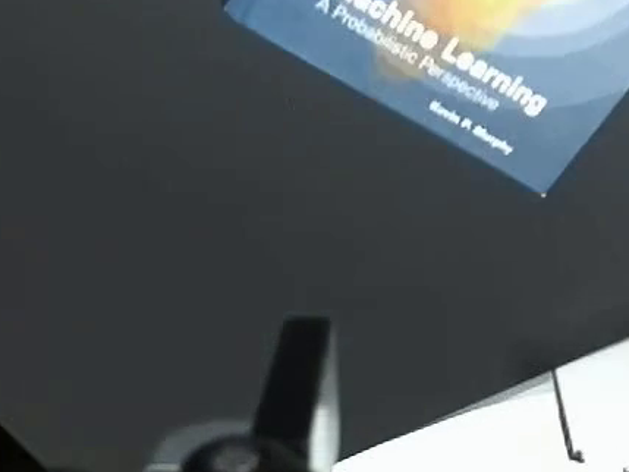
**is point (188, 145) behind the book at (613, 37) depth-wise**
Yes.

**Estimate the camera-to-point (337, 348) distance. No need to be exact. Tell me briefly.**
Along the camera's viewing axis, point (337, 348) is 73 centimetres out.

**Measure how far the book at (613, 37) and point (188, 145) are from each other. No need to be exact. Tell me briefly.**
The book at (613, 37) and point (188, 145) are 26 centimetres apart.

